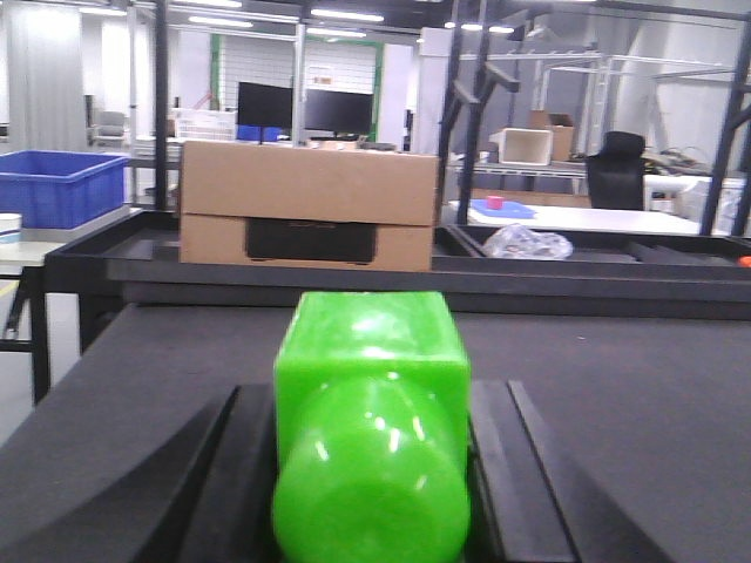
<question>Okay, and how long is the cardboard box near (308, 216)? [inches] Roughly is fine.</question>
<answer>17</answer>
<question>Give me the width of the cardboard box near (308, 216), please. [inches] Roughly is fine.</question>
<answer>8</answer>
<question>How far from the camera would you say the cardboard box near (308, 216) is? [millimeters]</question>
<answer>1003</answer>
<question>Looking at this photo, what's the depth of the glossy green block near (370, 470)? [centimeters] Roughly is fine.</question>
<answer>8</answer>
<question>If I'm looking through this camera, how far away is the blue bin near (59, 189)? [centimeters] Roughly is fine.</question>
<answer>144</answer>
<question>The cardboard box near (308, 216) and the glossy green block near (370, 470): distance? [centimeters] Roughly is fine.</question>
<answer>93</answer>
